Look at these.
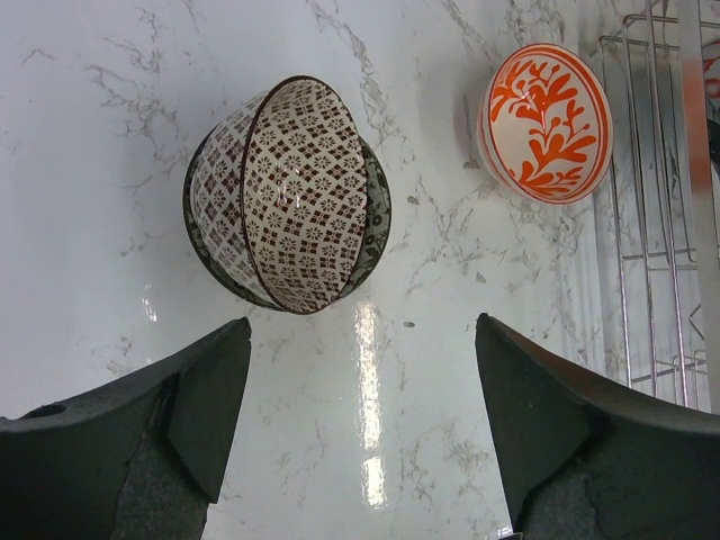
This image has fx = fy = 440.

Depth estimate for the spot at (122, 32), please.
about 267 millimetres
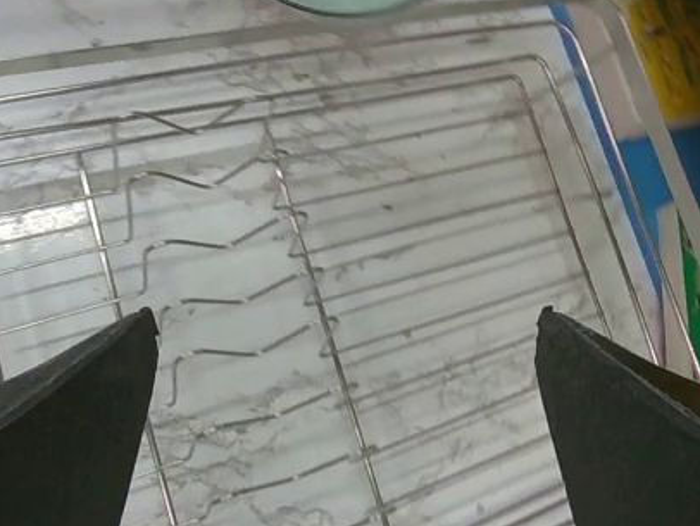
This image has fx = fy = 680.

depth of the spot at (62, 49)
about 401 millimetres
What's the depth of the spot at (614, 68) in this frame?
about 496 millimetres
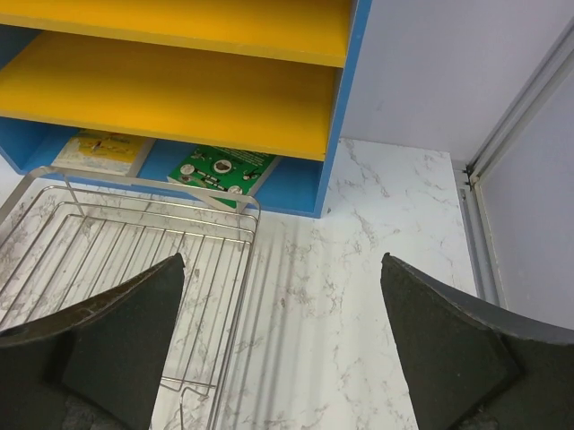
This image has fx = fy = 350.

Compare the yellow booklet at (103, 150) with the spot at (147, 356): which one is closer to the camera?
the spot at (147, 356)
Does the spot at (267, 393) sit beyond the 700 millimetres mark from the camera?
no
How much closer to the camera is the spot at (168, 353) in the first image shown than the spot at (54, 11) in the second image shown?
130 millimetres
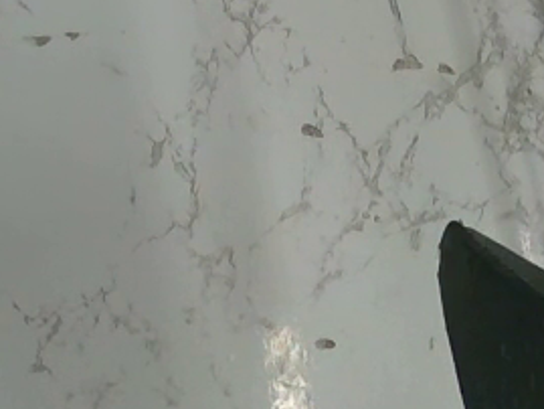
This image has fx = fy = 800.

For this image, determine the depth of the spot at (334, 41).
about 372 millimetres
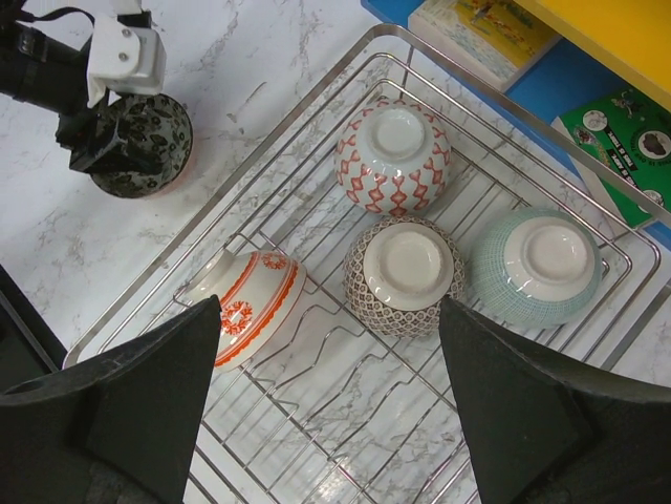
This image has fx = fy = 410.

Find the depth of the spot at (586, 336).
about 386 millimetres
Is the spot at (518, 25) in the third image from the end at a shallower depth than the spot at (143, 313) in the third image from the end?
no
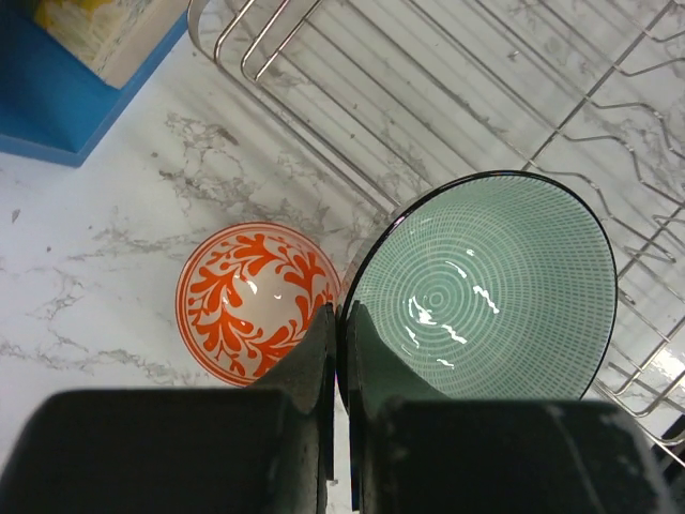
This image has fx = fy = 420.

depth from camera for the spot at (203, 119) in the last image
about 331 millimetres
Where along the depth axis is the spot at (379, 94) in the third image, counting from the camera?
about 589 millimetres
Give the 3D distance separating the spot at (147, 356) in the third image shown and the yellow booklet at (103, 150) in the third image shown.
about 547 millimetres
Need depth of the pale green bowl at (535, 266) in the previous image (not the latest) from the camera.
about 324 millimetres
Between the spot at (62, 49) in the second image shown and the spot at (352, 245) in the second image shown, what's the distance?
about 214 millimetres
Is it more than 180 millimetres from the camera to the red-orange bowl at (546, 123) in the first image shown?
yes
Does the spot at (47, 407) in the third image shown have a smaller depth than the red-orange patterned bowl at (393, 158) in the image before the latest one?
yes
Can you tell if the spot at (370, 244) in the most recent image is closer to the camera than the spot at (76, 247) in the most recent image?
yes
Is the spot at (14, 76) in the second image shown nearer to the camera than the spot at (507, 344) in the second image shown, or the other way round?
the spot at (14, 76) in the second image shown
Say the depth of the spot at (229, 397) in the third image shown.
about 411 millimetres
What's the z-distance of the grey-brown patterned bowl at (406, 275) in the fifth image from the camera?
about 329 millimetres
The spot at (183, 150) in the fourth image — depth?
about 340 millimetres
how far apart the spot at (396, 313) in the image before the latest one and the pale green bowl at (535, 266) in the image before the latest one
about 116 millimetres
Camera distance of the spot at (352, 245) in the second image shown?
about 436 millimetres
